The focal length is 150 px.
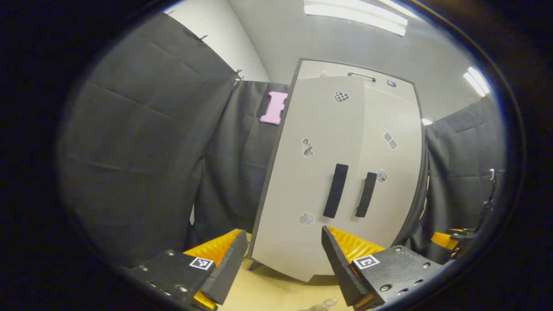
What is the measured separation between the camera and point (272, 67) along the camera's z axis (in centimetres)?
238.2

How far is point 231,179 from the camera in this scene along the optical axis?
40.60 inches

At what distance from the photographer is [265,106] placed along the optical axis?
3.791 ft

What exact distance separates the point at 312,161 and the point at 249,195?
703 millimetres

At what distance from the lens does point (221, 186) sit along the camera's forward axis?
3.353 feet

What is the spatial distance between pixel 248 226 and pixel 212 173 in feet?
1.731

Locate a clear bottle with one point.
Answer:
[314,309]

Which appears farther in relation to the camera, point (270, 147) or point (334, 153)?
point (270, 147)

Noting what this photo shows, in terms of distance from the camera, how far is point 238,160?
1.060 m

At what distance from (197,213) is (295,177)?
985 mm

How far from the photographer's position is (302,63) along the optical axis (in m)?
0.538

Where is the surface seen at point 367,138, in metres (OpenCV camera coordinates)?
(0.290, -0.061, 0.403)

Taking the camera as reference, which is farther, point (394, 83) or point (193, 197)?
point (193, 197)

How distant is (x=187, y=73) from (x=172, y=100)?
9.73 inches

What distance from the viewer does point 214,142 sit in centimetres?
109.0

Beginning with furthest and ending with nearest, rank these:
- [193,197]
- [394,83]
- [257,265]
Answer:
[193,197] → [257,265] → [394,83]

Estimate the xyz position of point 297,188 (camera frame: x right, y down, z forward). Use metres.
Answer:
(0.066, 0.117, 0.449)

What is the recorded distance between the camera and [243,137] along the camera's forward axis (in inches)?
43.29
